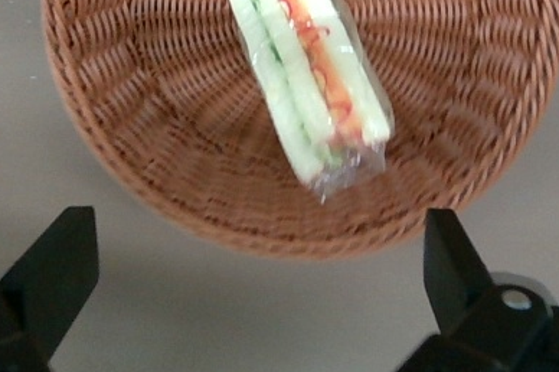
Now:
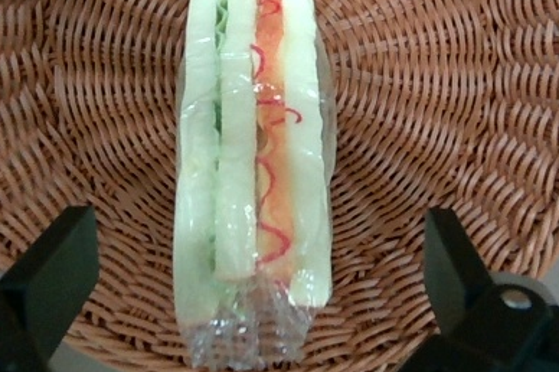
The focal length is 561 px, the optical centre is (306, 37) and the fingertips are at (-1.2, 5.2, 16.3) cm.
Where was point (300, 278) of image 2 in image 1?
[366, 124]
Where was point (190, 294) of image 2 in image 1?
[302, 163]
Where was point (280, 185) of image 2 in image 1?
[330, 76]
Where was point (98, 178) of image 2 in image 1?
[221, 142]
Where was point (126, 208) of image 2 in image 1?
[250, 154]
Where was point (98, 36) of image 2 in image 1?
[177, 44]
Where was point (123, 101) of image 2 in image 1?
[214, 81]
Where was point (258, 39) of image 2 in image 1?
out of view
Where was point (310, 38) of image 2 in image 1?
out of view
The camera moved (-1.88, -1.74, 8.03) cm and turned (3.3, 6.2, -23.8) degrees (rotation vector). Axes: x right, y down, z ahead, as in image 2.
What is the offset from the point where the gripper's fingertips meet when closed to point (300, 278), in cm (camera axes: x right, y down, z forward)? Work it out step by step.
Same point in image 1: (366, 124)
Lens distortion: small
Without the rotation = (366, 124) rotated by (-3.3, -6.2, 23.8) degrees = (260, 161)
Disparity in y = 161 - 278 = -117 px
Pixels from centre = 161 - 37 = 124 px
Depth = (focal length * move down - pixels from centre * move ahead) / disparity = (561 * (-1.74) - 124 * 8.03) / (-117) = (-976.14 - 995.72) / (-117) = -1971.86 / (-117) = 16.9 cm
Right of the camera = (x - centre x) * depth / focal length = (300 - 306) * 16.9 / 561 = -0.2 cm
Down from the camera = (y - centre y) * depth / focal length = (278 - 37) * 16.9 / 561 = 7.3 cm
Offset = (right, down, depth) - fingertips = (-0.2, 7.3, 16.9) - (-1.2, 5.2, 16.3) = (1.0, 2.1, 0.6) cm
Between the fingers? no
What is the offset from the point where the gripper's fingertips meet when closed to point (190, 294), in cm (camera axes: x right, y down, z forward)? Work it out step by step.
Same point in image 1: (302, 163)
Lens distortion: small
Without the rotation = (302, 163) rotated by (-3.3, -6.2, 23.8) degrees = (183, 173)
Disparity in y = 173 - 294 = -121 px
Pixels from centre = 173 - 37 = 136 px
Depth = (focal length * move down - pixels from centre * move ahead) / disparity = (561 * (-1.74) - 136 * 8.03) / (-121) = (-976.14 - 1092.08) / (-121) = -2068.22 / (-121) = 17.1 cm
Right of the camera = (x - centre x) * depth / focal length = (190 - 306) * 17.1 / 561 = -3.5 cm
Down from the camera = (y - centre y) * depth / focal length = (294 - 37) * 17.1 / 561 = 7.8 cm
Offset = (right, down, depth) - fingertips = (-3.5, 7.8, 17.1) - (-1.2, 5.2, 16.3) = (-2.3, 2.6, 0.8) cm
Between the fingers? no
